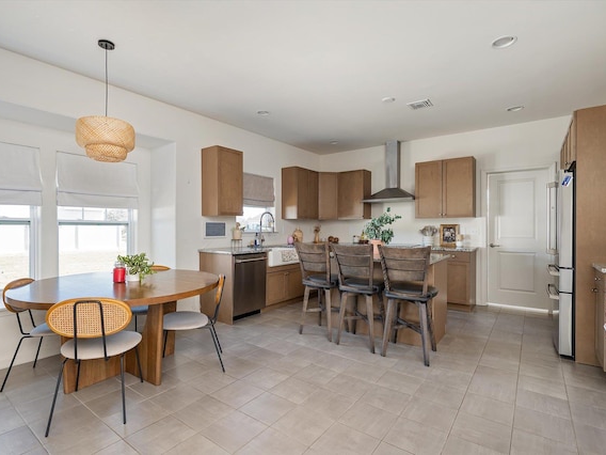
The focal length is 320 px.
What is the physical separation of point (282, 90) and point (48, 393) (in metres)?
3.52

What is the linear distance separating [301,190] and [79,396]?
4.34m

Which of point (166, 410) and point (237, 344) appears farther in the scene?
point (237, 344)

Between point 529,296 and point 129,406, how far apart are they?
5.35m

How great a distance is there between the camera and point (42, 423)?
2042 millimetres

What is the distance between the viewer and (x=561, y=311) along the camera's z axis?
3106 millimetres

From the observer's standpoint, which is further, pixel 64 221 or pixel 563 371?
pixel 64 221

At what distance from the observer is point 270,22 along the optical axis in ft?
7.97

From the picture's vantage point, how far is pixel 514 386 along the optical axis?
258 centimetres

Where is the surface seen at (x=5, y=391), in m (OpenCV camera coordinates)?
(-2.30, 1.27, 2.44)

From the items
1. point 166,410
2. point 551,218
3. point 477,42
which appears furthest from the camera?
point 551,218

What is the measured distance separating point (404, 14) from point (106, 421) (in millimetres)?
3468

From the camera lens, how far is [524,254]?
4984 mm

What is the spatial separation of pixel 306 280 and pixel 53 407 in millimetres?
2412

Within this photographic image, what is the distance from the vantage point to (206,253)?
4407 mm

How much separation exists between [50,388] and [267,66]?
10.9ft

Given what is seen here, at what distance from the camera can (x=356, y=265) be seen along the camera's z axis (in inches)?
127

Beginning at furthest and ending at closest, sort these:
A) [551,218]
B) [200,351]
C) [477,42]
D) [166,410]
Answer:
[551,218]
[200,351]
[477,42]
[166,410]

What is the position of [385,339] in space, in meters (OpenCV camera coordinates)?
(0.79, 1.07, 3.11)

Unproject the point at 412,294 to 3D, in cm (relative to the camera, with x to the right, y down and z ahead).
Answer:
(99, 61, 295)

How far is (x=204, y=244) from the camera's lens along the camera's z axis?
4.54 metres

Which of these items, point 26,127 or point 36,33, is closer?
point 36,33

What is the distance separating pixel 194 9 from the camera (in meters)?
2.26
